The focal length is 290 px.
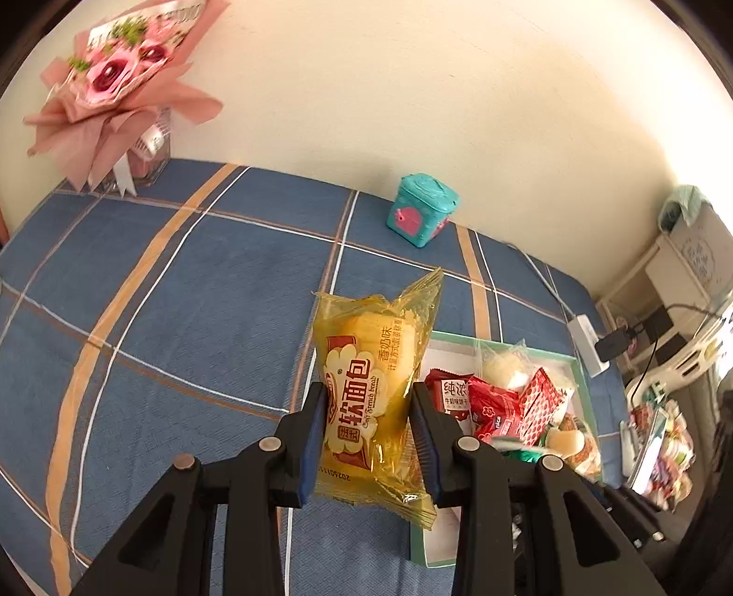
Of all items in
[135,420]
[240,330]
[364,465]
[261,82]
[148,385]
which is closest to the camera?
[364,465]

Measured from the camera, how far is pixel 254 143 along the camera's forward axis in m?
0.42

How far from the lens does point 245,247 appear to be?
1.066 feet

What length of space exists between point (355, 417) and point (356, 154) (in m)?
0.44

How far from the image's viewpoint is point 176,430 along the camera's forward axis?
183 millimetres

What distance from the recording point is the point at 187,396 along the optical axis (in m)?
0.20

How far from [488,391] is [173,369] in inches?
11.48

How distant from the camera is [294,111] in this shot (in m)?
0.38

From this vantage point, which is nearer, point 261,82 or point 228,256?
point 228,256

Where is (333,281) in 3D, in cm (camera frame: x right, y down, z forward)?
(-3.8, -2.0, 33.0)

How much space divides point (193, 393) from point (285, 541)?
14.8cm

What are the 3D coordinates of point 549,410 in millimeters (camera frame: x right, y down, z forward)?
(208, 123, 256)

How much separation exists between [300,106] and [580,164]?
50.3cm

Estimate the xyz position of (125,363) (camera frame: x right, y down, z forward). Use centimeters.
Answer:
(-23.0, 5.7, 19.6)

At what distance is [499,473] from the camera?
5.8cm

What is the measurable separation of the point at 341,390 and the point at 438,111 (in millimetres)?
440

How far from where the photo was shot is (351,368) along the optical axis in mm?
105

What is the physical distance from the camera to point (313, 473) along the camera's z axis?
7.5 cm

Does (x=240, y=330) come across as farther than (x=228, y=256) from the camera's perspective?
No

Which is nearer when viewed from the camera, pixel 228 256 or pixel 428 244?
pixel 228 256

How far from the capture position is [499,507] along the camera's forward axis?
4.7 centimetres

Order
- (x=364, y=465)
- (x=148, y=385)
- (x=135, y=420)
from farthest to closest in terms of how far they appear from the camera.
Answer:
(x=148, y=385)
(x=135, y=420)
(x=364, y=465)

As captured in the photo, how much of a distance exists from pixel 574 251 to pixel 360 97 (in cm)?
55.0
